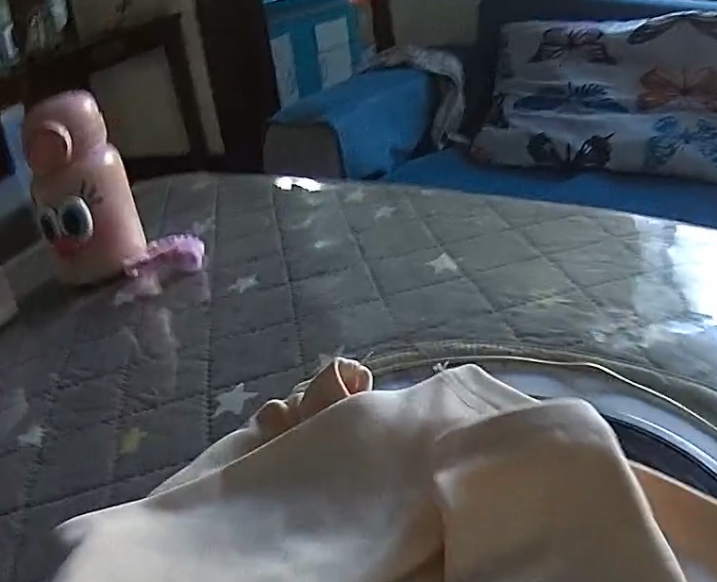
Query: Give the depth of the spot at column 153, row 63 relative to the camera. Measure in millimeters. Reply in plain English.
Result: Relative to the camera, the spot at column 153, row 63 sits at a depth of 2789 mm.
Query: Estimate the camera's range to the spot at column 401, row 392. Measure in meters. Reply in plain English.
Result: The spot at column 401, row 392 appears at a camera distance of 0.31 m.
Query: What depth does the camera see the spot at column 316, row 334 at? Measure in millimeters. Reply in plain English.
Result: From the lens, the spot at column 316, row 334 is about 424 mm away.
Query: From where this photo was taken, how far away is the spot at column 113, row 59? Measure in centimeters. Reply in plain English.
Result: From where the picture was taken, the spot at column 113, row 59 is about 256 cm away.
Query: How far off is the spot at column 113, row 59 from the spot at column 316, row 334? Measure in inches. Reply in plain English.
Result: The spot at column 316, row 334 and the spot at column 113, row 59 are 99 in apart.
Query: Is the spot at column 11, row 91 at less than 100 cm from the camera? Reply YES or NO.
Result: NO
